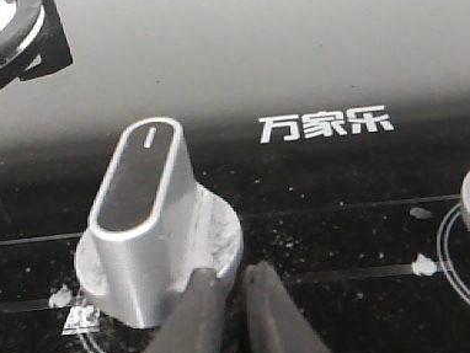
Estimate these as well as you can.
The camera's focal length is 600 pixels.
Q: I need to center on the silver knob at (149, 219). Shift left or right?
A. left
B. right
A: A.
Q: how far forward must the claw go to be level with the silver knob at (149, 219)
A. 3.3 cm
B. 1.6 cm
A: B.
